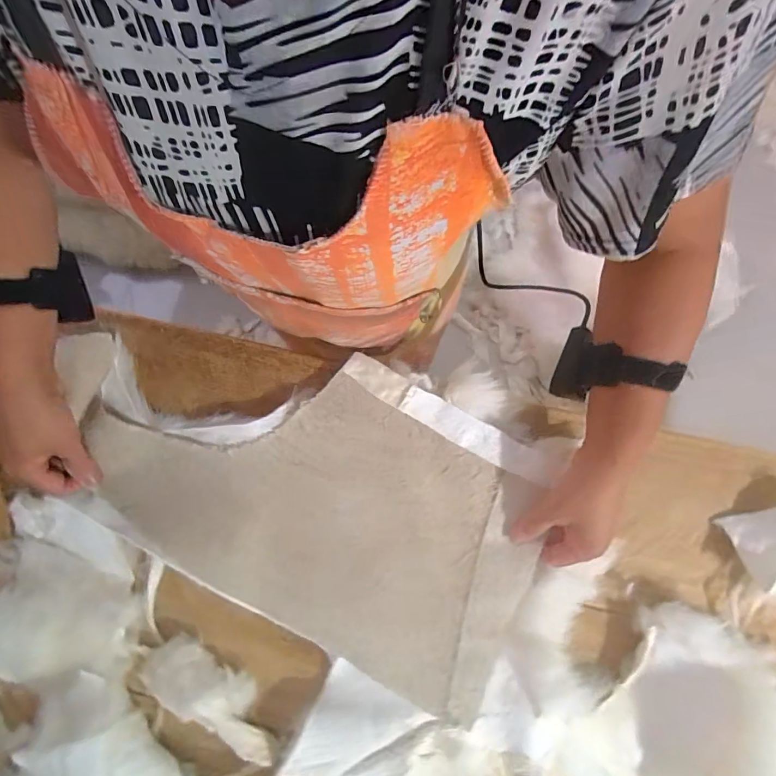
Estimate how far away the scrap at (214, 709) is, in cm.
39.5
